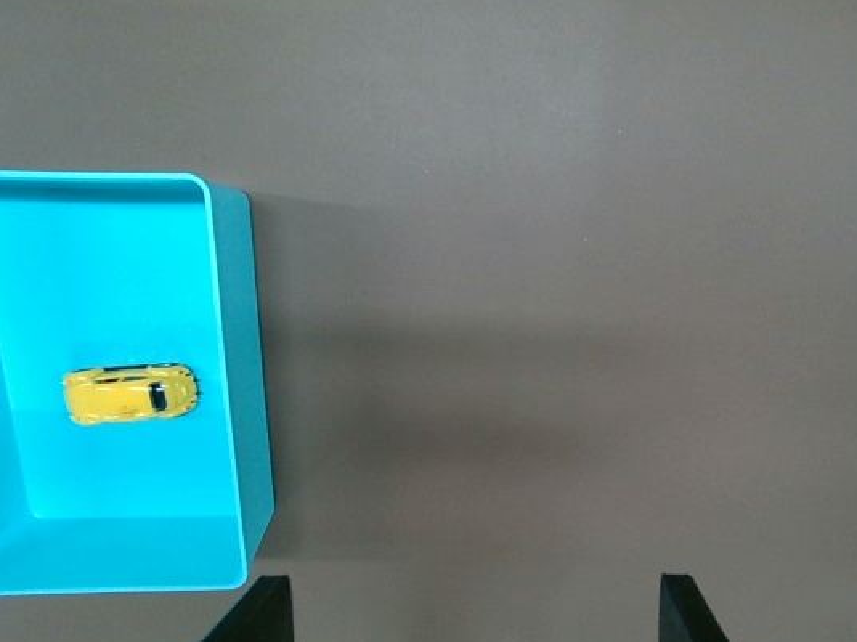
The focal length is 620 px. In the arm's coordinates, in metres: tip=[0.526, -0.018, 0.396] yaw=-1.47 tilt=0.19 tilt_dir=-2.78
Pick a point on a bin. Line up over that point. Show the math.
Bin: pixel (241, 374)
Spot straight below the gripper: (481, 297)
Gap right in the picture ≈ -0.188 m
Gap up in the picture ≈ -0.039 m
Picture right, in the arm's axes = (cos(yaw), sin(yaw)) = (cos(-1.47), sin(-1.47)) = (0.101, -0.995)
Picture up, in the arm's axes = (-sin(yaw), cos(yaw)) = (0.995, 0.101)
Move = gap right * picture right + gap up * picture up = -0.188 * (0.101, -0.995) + (-0.039) * (0.995, 0.101) = (-0.058, 0.183) m
Goal = tip + move = (0.526, -0.018) + (-0.058, 0.183) = (0.468, 0.165) m
Length of the move = sqrt((-0.058)^2 + 0.183^2) = 0.192 m
Lined up before moving (within 0.02 m)? 0.192 >= 0.02, so no
